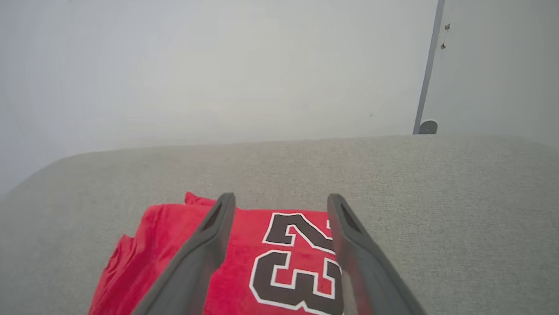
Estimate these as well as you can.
the spot at pixel (222,66) depth from viewpoint - 23.0 in
camera range to the spot at pixel (145,192) - 14.5 in
the spot at pixel (214,100) depth from viewpoint - 25.1 in
measured distance the spot at pixel (222,66) to the spot at pixel (361,211) - 19.1 in
estimated 3D distance, the spot at pixel (239,231) to the spot at pixel (145,192) - 9.1 in
more remote of the spot at pixel (361,211) and the spot at pixel (239,231) - The spot at pixel (361,211)
camera depth of the spot at pixel (205,273) - 2.7 in
the spot at pixel (141,111) distance from lens - 27.9 in
